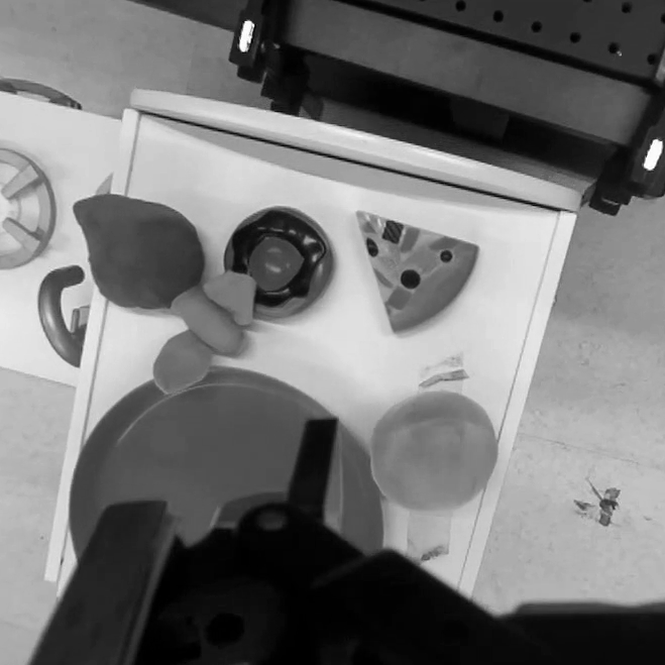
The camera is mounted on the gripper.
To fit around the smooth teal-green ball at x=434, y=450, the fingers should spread 6.6 cm.
